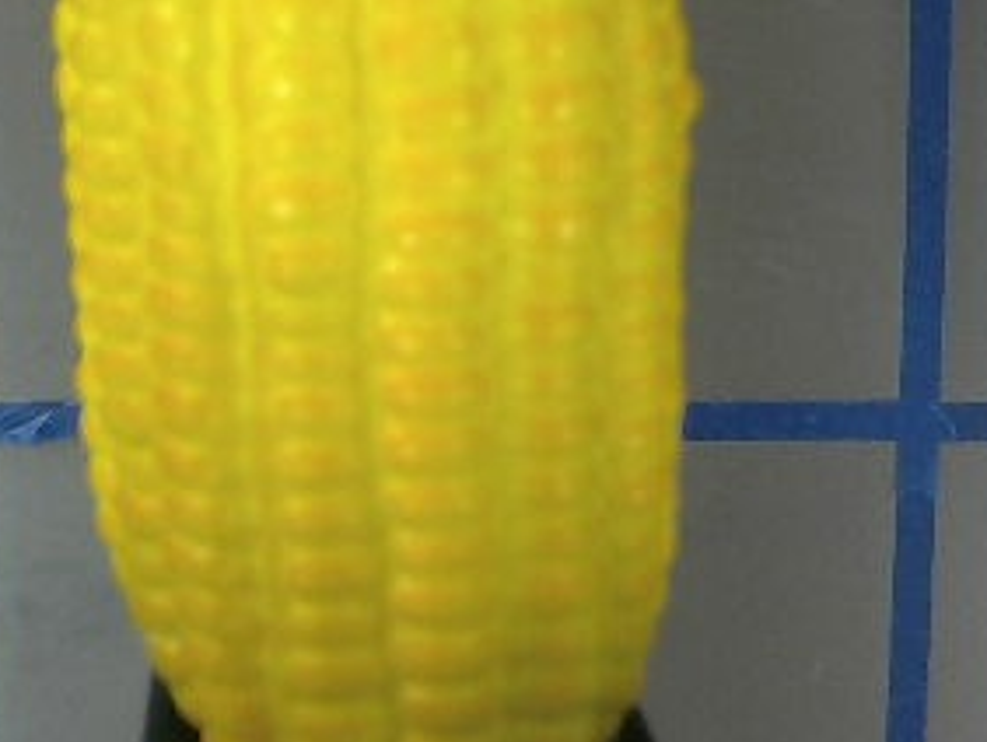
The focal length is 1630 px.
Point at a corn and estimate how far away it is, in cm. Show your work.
Position in the image: (376, 85)
Endpoints: (78, 332), (680, 332)
Apparent size = 680 - 78 = 602 px
True size: about 4.8 cm
Depth = focal length * true size / apparent size = 1630 * 4.8 / 602 = 13.0 cm
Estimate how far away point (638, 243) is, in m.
0.124
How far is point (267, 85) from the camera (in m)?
0.119
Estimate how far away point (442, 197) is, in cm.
11.8
